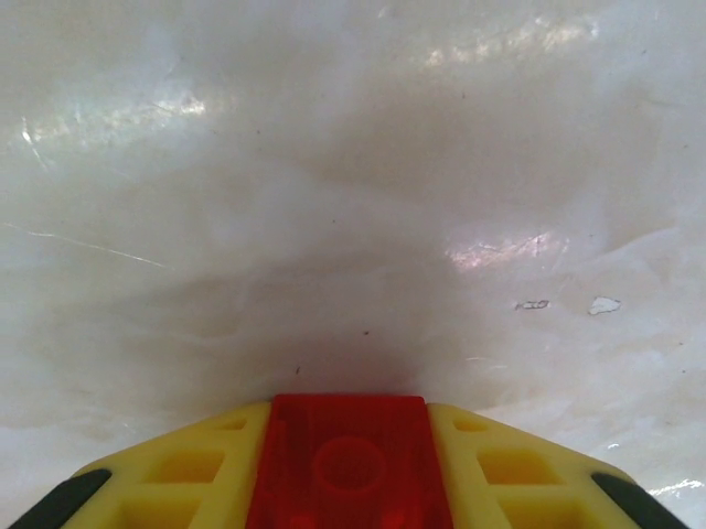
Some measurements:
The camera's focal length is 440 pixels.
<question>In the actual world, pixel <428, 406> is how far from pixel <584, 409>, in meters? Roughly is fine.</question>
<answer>0.04 m</answer>
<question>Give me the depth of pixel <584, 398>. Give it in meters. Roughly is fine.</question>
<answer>0.10 m</answer>
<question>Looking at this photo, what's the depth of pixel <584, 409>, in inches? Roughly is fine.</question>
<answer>4 in</answer>
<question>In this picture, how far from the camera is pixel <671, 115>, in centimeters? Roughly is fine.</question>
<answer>8 cm</answer>
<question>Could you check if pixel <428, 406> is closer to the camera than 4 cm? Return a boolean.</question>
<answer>false</answer>
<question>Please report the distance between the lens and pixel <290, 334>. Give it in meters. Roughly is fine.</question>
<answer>0.09 m</answer>
